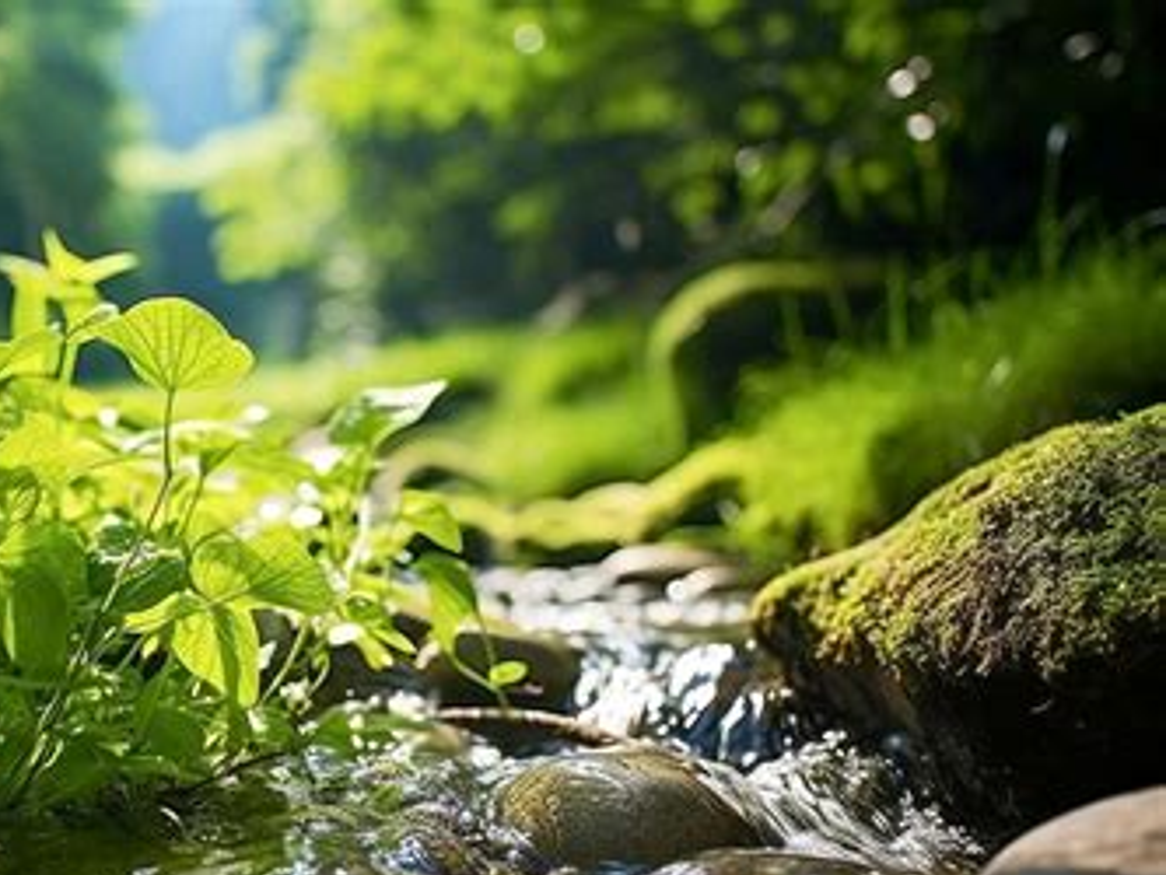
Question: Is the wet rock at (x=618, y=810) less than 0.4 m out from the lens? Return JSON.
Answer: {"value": false}

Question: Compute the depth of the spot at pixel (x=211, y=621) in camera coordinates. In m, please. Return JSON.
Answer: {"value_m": 0.819}

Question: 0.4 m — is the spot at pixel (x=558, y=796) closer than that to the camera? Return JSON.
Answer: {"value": false}

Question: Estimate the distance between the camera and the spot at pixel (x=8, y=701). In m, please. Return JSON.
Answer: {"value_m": 0.784}

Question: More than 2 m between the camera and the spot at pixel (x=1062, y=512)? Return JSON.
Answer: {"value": false}

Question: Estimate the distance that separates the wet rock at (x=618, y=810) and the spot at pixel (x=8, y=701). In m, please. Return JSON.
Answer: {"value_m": 0.265}

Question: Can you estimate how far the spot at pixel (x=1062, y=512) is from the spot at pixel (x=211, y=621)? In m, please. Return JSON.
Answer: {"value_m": 0.391}

